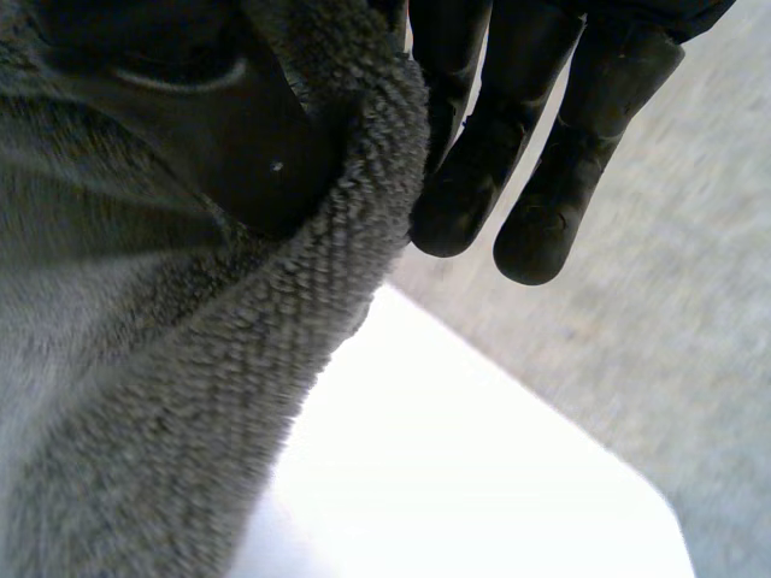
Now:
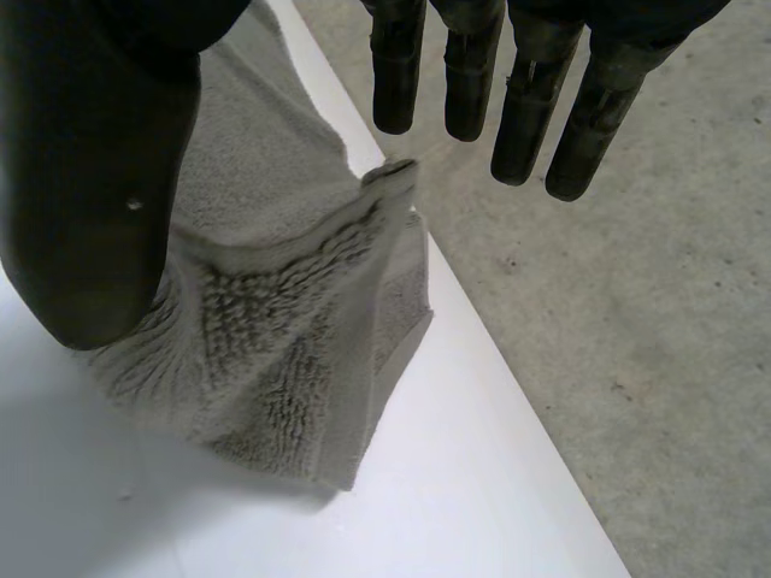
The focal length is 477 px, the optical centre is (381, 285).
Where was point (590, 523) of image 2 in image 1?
[598, 454]
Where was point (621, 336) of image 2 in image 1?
[556, 291]
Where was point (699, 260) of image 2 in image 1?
[590, 203]
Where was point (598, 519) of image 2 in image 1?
[604, 446]
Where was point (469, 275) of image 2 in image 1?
[411, 290]
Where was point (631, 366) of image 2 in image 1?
[576, 312]
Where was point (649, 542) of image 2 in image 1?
[651, 447]
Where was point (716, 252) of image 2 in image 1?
[600, 191]
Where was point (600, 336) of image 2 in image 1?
[540, 298]
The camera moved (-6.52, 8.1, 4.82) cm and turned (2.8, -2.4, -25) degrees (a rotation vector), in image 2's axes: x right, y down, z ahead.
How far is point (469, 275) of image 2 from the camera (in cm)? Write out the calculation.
Same point in image 1: (411, 290)
Lens distortion: small
Corrected for the turn = (411, 290) rotated by (-2.8, 2.4, 25) degrees = (421, 329)
Parallax in y = 329 - 275 = 54 px
Pixels from centre = 329 - 285 = 44 px
Depth = (focal length × move down - pixels from centre × move ahead) / parallax = (477 × 8.1 - 44 × 4.82) / 54 = (3863.7 - 212.08) / 54 = 3651.62 / 54 = 67.6 cm
